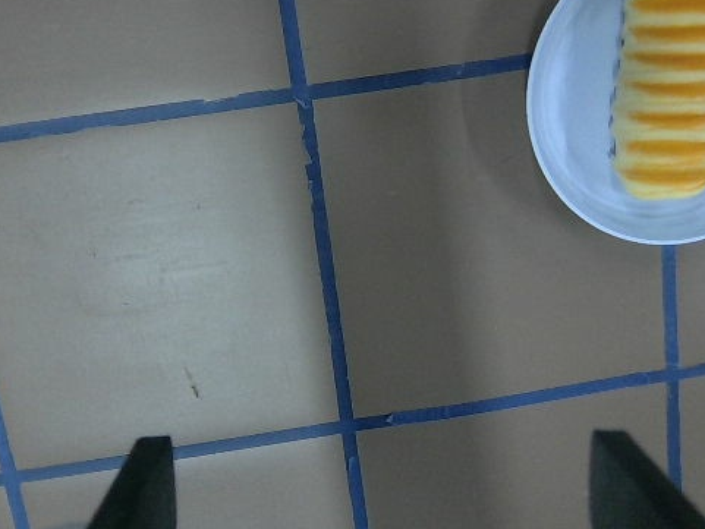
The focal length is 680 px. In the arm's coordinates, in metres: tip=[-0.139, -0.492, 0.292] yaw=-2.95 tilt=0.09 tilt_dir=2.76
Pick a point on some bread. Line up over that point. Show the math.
Bread: pixel (667, 106)
Where the gripper would land: (314, 218)
Error right in the image ~ 0.213 m
Error up in the image ~ 0.071 m
Image right, in the arm's axes = (cos(yaw), sin(yaw)) = (cos(-2.95), sin(-2.95)) = (-0.982, -0.190)
Image up, in the arm's axes = (-sin(yaw), cos(yaw)) = (0.190, -0.982)
Move = error right * image right + error up * image up = 0.213 * (-0.982, -0.190) + 0.071 * (0.190, -0.982) = (-0.196, -0.110) m
New position = tip + move = (-0.139, -0.492) + (-0.196, -0.110) = (-0.335, -0.602) m
Length of the move = sqrt((-0.196)**2 + (-0.110)**2) = 0.225 m
Lined up before the move (within 0.02 m)? 0.225 >= 0.02, so no
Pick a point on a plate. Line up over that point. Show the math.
Plate: pixel (573, 68)
Where the gripper would land: (314, 218)
Error right in the image ~ 0.172 m
Error up in the image ~ 0.096 m
Image right, in the arm's axes = (cos(yaw), sin(yaw)) = (cos(-2.95), sin(-2.95)) = (-0.982, -0.190)
Image up, in the arm's axes = (-sin(yaw), cos(yaw)) = (0.190, -0.982)
Move = error right * image right + error up * image up = 0.172 * (-0.982, -0.190) + 0.096 * (0.190, -0.982) = (-0.151, -0.127) m
New position = tip + move = (-0.139, -0.492) + (-0.151, -0.127) = (-0.290, -0.619) m
Length of the move = sqrt((-0.151)**2 + (-0.127)**2) = 0.197 m
Lined up before the move (within 0.02 m)? 0.197 >= 0.02, so no
